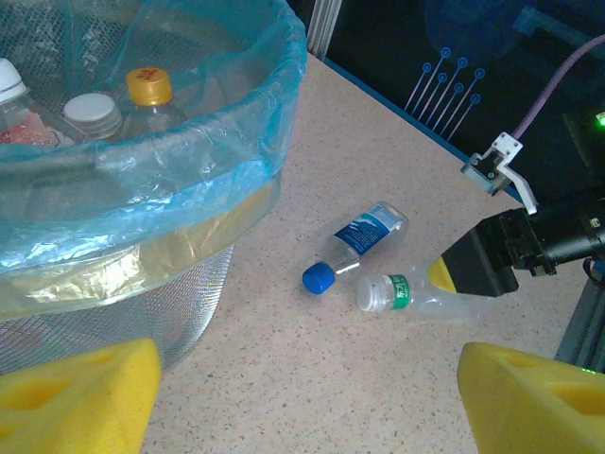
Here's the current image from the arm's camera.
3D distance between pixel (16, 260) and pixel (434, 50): 28.7 in.
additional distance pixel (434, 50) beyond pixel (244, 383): 12.9 in.
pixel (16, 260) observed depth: 4.6 in.
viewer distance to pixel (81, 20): 11.2 in.
